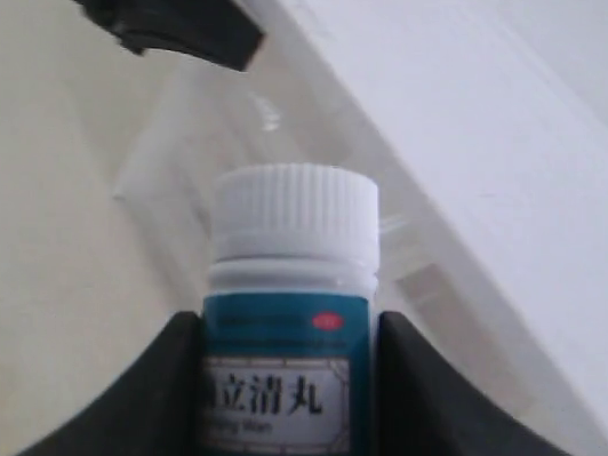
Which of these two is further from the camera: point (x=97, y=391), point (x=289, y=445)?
point (x=97, y=391)
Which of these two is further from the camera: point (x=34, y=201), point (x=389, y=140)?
point (x=34, y=201)
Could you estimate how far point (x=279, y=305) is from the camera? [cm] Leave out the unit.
9.5
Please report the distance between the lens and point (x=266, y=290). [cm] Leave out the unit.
9.7
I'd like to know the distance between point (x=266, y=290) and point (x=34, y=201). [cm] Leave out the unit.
40.4
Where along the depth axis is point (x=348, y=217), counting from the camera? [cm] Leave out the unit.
10.3
